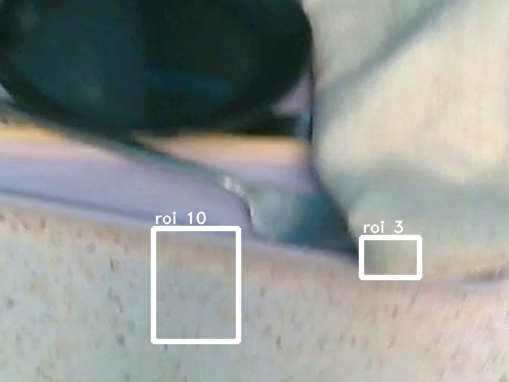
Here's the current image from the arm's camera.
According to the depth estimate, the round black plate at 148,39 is 12.2 in from the camera.
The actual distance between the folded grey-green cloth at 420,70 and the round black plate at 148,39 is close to 5.2 in.
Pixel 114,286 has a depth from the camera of 9.6 in.
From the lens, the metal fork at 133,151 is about 10.5 in away.
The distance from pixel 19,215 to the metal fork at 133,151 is 2.2 in.
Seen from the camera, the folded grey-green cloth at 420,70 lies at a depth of 10.4 in.
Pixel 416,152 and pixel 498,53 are 2.2 in apart.
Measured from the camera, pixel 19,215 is 10.4 in away.
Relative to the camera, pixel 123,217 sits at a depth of 10.0 in.
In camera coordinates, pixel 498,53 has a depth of 10.3 in.
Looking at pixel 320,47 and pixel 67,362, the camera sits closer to pixel 67,362.
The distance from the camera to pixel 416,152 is 10.2 in.
